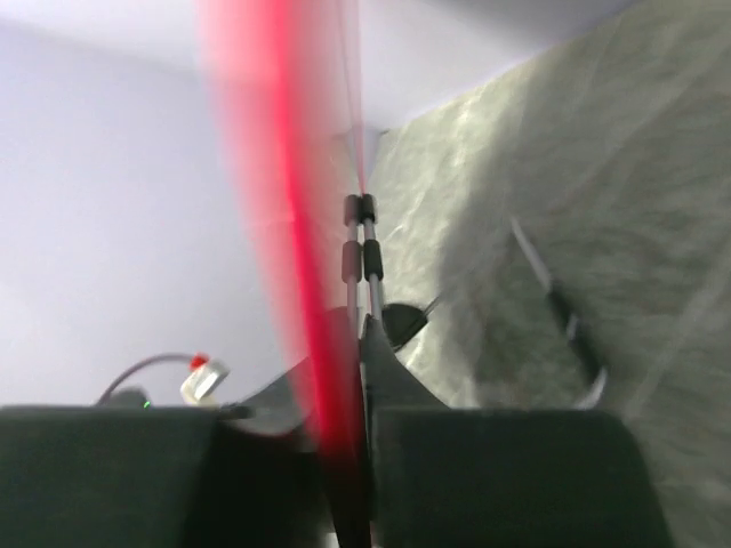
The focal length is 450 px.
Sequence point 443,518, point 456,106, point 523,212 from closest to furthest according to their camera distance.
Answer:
point 443,518 → point 523,212 → point 456,106

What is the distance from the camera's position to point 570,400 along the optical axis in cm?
22.7

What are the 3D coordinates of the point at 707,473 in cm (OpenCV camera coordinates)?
(11.7, 7.0, 15.5)

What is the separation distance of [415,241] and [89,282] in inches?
26.33

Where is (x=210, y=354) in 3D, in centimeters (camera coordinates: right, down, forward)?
(-33.2, 16.6, 90.6)

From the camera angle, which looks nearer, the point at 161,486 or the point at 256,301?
the point at 161,486

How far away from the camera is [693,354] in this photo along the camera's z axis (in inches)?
6.64

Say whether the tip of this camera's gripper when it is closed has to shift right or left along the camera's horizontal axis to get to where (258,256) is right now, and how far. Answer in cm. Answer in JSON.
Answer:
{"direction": "left", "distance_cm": 22.4}

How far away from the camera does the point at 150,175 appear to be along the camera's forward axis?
824mm

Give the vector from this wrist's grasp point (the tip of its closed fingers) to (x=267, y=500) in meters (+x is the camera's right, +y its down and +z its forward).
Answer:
(-0.007, 0.007, -0.099)

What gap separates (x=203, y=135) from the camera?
2.720ft

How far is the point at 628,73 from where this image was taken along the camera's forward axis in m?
0.235

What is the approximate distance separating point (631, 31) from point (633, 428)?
0.205 metres

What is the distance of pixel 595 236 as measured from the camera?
0.234 m

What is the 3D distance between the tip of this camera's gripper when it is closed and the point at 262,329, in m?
0.803

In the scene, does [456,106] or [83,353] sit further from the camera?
[83,353]

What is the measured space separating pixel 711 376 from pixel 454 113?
0.386 metres

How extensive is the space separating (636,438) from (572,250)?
104mm

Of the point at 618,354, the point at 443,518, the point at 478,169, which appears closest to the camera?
the point at 443,518

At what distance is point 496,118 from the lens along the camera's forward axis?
381mm

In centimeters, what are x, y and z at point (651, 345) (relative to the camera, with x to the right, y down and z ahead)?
(11.7, 3.1, 18.7)

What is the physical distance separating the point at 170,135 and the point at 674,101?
0.819 meters

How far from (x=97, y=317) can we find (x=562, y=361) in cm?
88.3

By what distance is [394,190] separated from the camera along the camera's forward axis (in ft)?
2.195

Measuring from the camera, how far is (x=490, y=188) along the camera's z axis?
365 millimetres

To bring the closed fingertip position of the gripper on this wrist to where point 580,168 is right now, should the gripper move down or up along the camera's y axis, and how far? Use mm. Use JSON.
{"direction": "up", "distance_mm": 79}

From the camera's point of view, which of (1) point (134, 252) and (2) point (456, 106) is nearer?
(2) point (456, 106)
